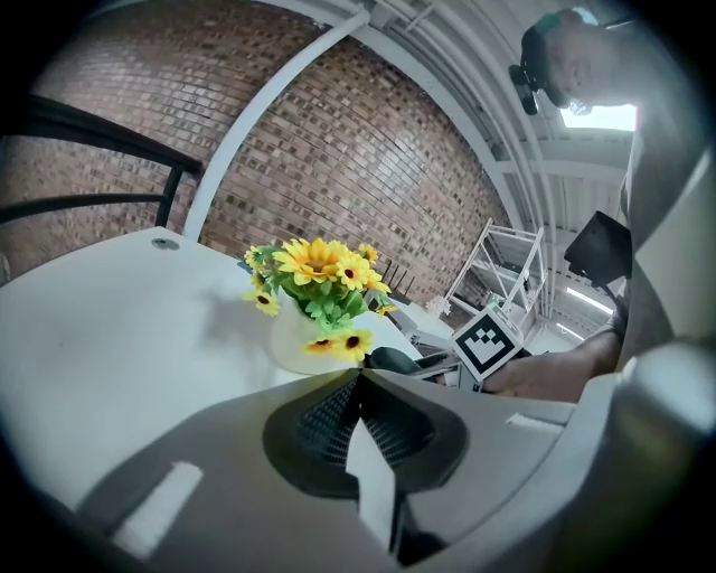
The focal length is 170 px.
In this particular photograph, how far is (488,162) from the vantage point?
1.263 meters

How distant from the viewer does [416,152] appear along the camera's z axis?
103.4 centimetres

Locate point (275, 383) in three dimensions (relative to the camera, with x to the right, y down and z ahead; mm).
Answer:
(-94, 117, 171)

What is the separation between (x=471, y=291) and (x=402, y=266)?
121.0cm

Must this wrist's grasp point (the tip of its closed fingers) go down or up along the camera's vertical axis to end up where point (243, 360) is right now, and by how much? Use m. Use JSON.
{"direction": "down", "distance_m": 0.040}

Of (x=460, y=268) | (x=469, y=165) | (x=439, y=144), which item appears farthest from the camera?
(x=460, y=268)

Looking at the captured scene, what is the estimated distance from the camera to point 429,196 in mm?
1205

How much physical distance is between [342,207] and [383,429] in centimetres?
111.9

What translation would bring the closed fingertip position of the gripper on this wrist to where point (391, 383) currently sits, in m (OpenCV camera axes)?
(0.012, 0.003, -0.023)

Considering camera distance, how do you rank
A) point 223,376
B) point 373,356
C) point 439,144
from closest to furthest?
point 223,376 → point 373,356 → point 439,144

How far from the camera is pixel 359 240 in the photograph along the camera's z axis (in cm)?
115.5

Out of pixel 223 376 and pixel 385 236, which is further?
pixel 385 236

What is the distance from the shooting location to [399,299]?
1.164 meters

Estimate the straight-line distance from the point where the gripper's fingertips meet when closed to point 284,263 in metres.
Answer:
0.121

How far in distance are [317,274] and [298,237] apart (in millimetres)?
955

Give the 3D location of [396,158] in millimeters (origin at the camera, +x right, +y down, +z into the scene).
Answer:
(286, -887, 1012)

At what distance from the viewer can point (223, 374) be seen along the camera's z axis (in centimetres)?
14.1

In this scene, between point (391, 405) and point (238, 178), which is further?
point (238, 178)

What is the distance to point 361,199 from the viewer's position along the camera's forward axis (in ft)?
3.451

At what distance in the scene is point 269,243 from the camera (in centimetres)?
95.8

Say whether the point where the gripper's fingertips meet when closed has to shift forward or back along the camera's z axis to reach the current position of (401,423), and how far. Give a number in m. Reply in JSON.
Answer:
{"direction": "back", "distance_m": 0.043}

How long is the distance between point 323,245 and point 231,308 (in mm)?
188

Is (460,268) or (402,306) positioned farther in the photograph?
(460,268)

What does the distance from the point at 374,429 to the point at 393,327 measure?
0.504m

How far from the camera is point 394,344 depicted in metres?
0.454

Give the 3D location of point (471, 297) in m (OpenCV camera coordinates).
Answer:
(1.486, 0.167, 1.925)

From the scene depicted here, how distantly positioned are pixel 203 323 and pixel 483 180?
221.7cm
